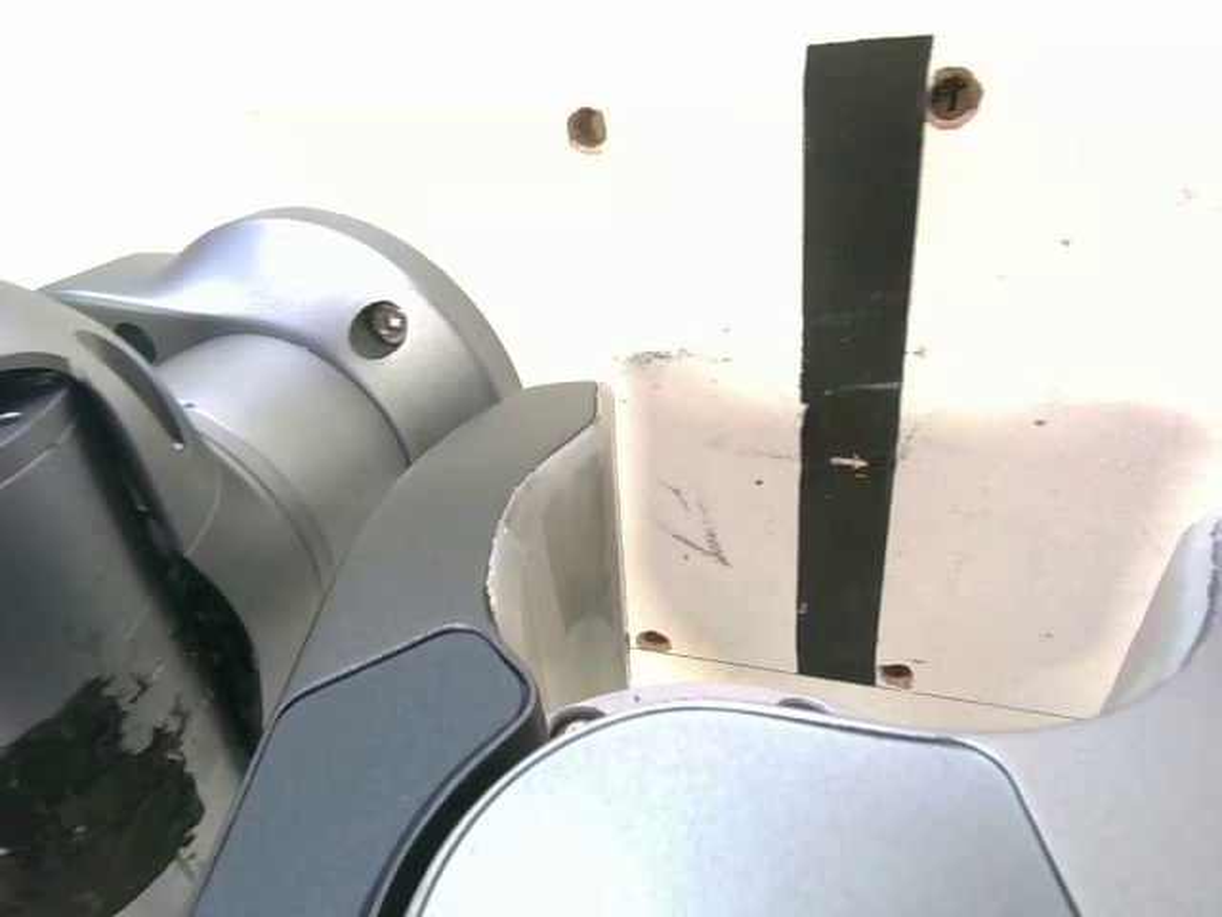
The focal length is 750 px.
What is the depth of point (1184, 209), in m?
0.120
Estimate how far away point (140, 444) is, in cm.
10.6
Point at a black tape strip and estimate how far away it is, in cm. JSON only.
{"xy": [863, 85], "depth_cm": 12.5}
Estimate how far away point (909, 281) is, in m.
0.139
